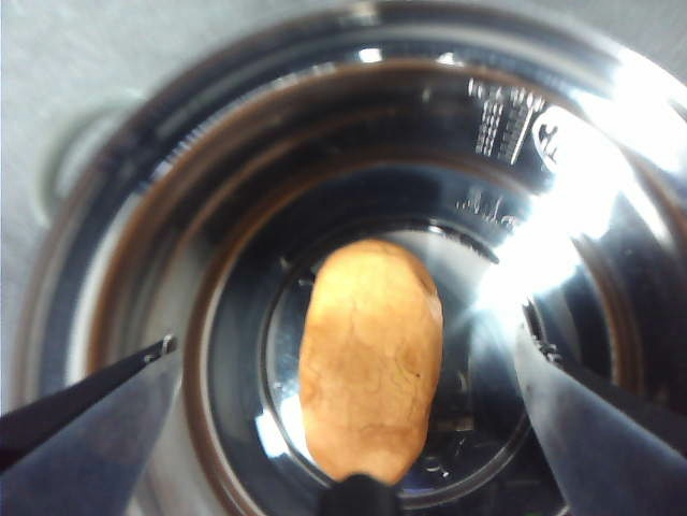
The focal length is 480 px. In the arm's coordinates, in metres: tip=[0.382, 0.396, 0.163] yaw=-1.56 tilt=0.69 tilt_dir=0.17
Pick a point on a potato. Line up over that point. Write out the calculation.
Potato: pixel (370, 348)
Spot straight below the gripper: (363, 361)
Offset right in the image ≈ 0.002 m
Offset up in the image ≈ 0.004 m
Image right, in the arm's axes = (cos(yaw), sin(yaw)) = (cos(-1.56), sin(-1.56)) = (0.011, -1.000)
Image up, in the arm's axes = (-sin(yaw), cos(yaw)) = (1.000, 0.011)
Move = offset right × image right + offset up × image up = 0.002 × (0.011, -1.000) + 0.004 × (1.000, 0.011) = (0.004, -0.002) m
New position = tip + move = (0.382, 0.396) + (0.004, -0.002) = (0.386, 0.394) m
Distance to move = √(0.004² + (-0.002)²) = 0.004 m
Lined up already (within 0.02 m)? 0.004 < 0.02, so yes
